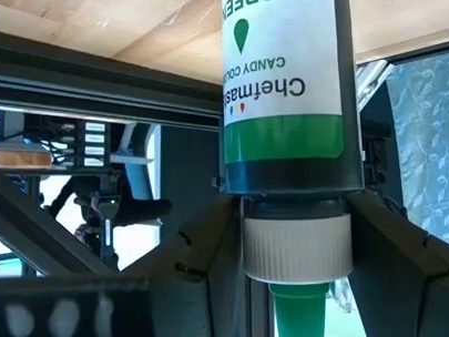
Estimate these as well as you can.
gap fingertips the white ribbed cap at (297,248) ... 2.7 centimeters
